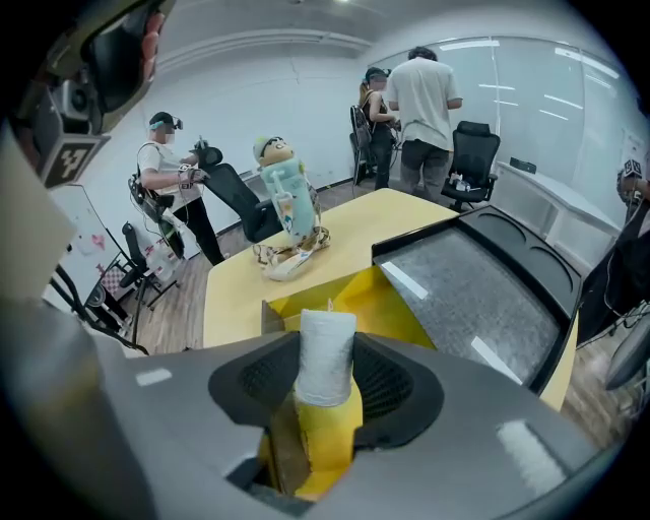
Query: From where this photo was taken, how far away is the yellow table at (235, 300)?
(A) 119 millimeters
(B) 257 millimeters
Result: (B)
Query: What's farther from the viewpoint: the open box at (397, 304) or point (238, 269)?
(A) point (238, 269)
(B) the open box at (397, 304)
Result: (A)
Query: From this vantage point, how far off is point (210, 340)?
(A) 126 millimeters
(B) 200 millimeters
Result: (B)
